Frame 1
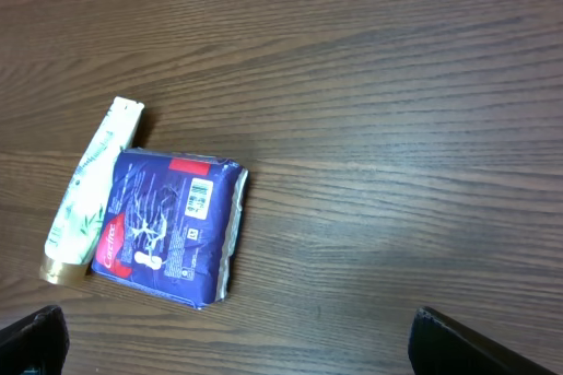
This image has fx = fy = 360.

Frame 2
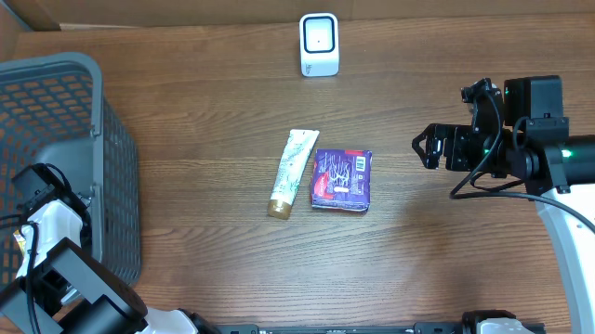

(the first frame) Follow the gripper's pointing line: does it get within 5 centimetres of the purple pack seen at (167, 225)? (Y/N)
N.
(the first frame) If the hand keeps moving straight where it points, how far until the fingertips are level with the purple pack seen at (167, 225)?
19.6 centimetres.
